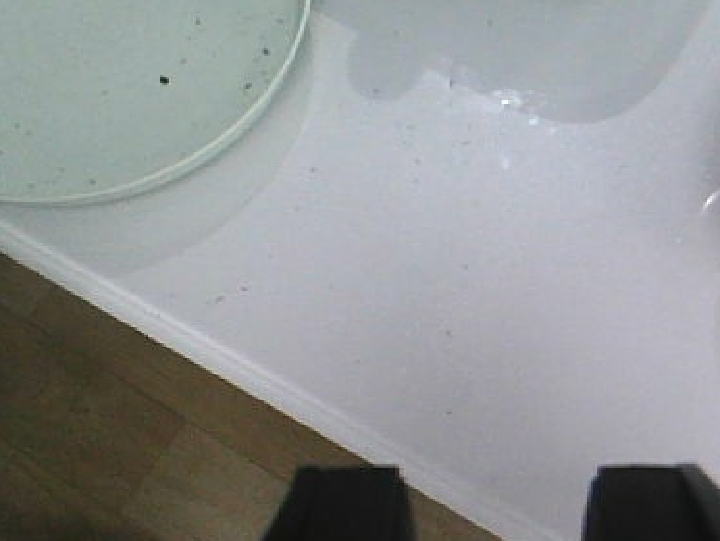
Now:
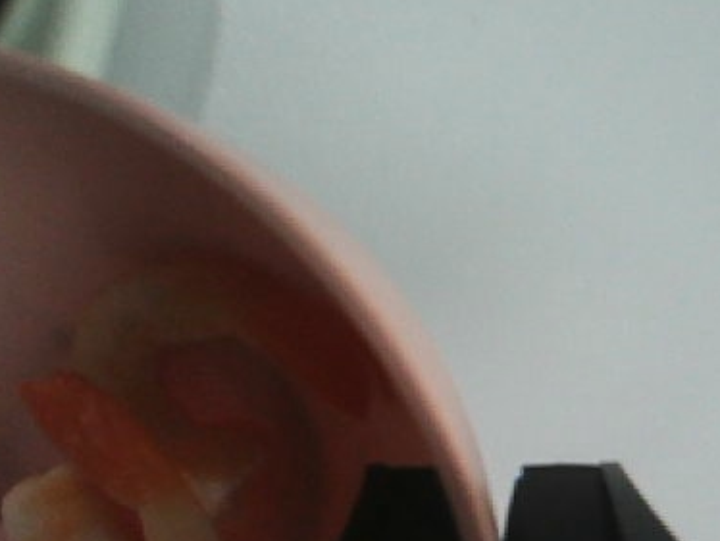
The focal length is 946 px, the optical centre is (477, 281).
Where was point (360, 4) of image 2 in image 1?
out of view
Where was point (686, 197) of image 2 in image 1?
out of view
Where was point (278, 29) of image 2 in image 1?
out of view
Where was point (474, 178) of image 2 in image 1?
out of view
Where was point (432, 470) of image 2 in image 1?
on the gripper
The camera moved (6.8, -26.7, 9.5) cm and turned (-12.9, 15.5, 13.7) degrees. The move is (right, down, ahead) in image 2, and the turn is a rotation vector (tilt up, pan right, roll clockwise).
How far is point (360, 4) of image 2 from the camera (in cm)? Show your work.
Same point in image 1: out of view, so can't triangulate
Depth by eye ~ 31.3 cm
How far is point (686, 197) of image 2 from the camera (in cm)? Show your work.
Same point in image 1: out of view, so can't triangulate
Depth by eye ~ 32.5 cm
